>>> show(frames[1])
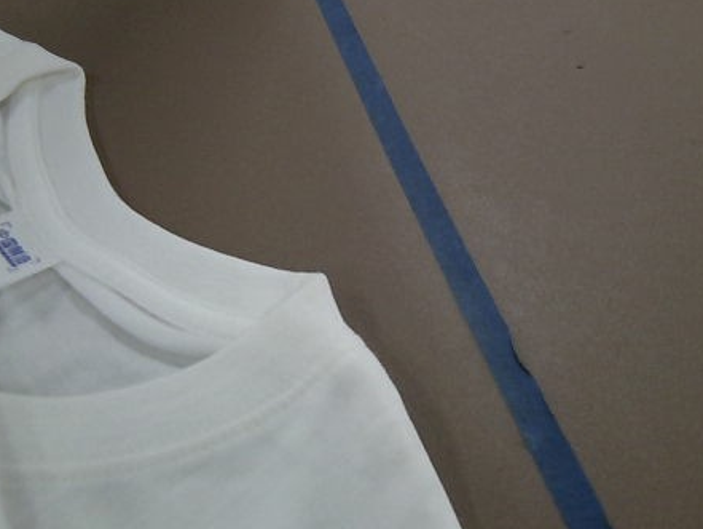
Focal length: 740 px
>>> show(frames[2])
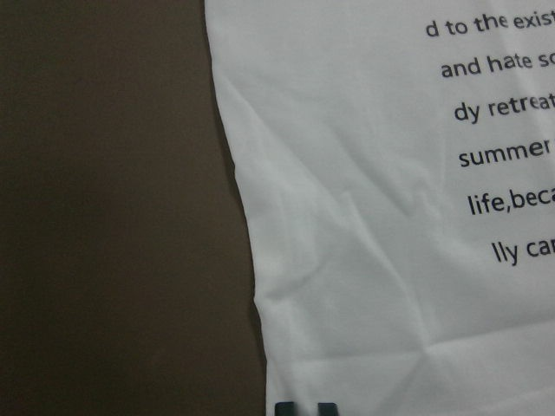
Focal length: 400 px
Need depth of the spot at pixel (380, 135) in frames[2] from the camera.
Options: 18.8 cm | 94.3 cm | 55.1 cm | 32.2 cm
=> 18.8 cm
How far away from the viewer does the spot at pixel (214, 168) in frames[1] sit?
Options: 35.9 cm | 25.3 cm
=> 25.3 cm
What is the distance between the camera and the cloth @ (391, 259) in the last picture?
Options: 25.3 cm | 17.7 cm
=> 17.7 cm
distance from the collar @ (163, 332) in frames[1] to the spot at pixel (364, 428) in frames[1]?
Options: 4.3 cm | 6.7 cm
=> 6.7 cm
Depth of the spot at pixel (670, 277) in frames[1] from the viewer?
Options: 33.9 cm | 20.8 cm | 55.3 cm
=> 20.8 cm
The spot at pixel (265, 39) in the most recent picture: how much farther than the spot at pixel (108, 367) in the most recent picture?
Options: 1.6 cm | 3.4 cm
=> 3.4 cm
